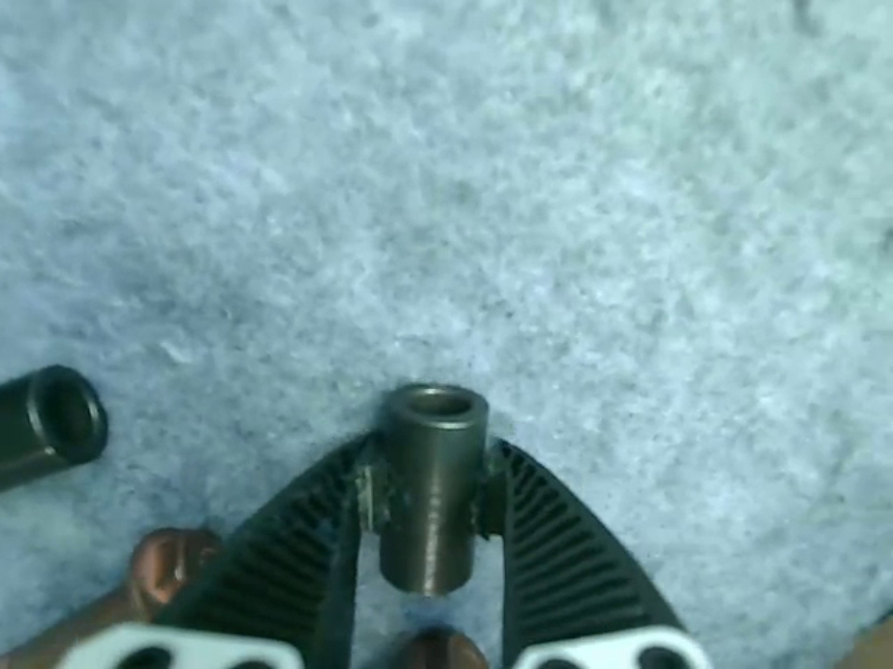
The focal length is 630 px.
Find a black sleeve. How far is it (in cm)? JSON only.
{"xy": [434, 487], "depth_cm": 10.5}
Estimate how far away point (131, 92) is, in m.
0.10
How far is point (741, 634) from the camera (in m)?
0.14
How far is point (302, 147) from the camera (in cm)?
10.4
